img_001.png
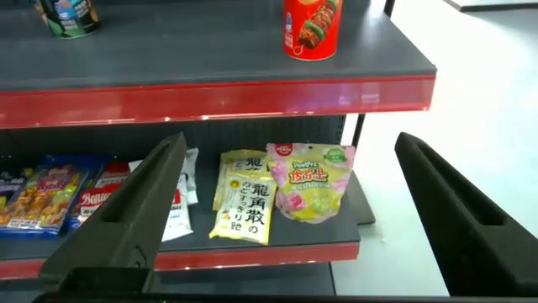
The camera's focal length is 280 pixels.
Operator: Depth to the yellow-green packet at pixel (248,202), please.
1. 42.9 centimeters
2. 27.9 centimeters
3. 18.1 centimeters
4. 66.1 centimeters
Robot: 4
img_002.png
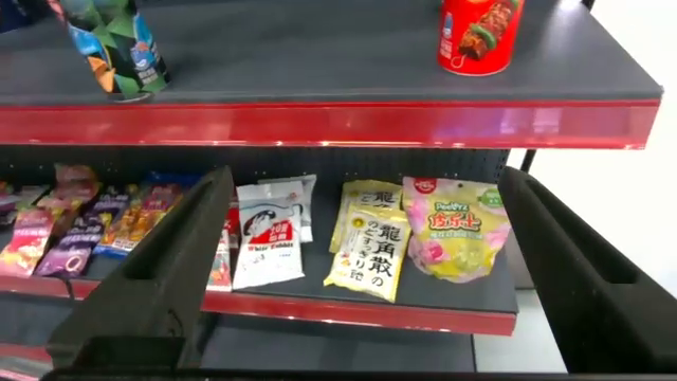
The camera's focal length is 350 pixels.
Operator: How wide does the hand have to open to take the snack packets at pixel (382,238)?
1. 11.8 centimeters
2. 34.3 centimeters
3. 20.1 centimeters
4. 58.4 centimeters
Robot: 1
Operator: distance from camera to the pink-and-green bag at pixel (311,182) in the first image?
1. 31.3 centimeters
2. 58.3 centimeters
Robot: 2
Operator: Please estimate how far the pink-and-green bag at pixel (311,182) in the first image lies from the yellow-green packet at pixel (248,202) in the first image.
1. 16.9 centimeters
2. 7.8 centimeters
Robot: 1
